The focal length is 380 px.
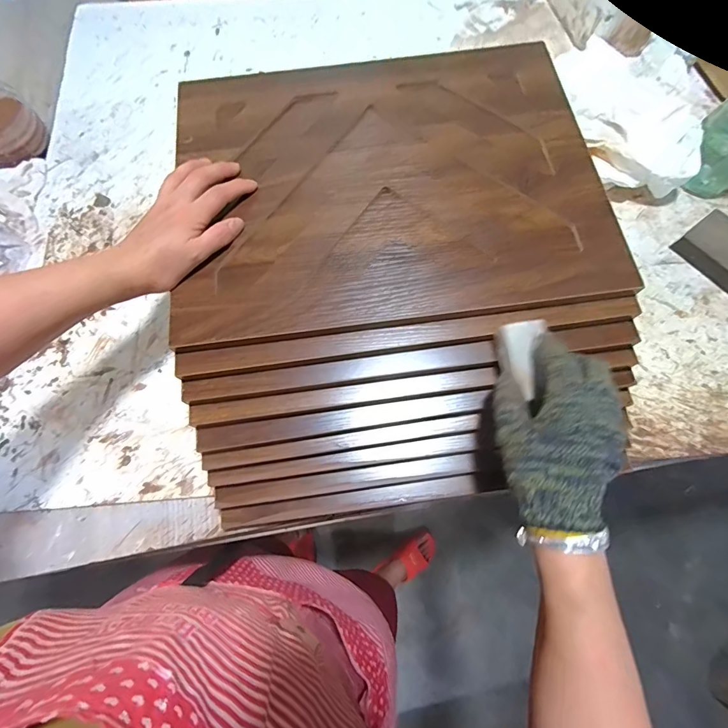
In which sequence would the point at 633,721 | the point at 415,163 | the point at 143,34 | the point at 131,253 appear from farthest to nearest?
the point at 143,34, the point at 415,163, the point at 131,253, the point at 633,721

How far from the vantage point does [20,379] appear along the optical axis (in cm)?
45.8

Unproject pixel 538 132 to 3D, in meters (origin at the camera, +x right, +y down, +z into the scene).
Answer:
(0.185, -0.244, 0.400)

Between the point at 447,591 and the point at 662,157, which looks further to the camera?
the point at 447,591

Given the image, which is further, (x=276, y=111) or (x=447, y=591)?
(x=447, y=591)

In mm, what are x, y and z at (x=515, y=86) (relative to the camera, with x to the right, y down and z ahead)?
(170, -312, 425)

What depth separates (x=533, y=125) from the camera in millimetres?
404

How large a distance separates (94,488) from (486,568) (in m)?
1.113

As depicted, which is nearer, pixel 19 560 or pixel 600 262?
pixel 600 262

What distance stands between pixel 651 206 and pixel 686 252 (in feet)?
0.278

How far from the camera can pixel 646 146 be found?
0.473m

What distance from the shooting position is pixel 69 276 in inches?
11.38

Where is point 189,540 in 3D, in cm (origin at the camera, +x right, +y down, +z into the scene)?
(-18.5, 18.8, 40.1)

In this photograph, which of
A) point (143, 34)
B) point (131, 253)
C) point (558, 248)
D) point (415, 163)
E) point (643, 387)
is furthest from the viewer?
point (143, 34)

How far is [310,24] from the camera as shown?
631mm

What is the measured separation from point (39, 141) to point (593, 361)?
2.547ft

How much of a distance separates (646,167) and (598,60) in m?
0.229

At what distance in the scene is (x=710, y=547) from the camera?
1270 millimetres

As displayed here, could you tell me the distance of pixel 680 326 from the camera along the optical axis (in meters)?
0.462

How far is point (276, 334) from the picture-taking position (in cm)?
33.4

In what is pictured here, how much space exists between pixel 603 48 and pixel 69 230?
828mm

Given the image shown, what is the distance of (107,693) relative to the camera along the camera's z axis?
164 millimetres

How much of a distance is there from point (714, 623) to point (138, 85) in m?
2.060
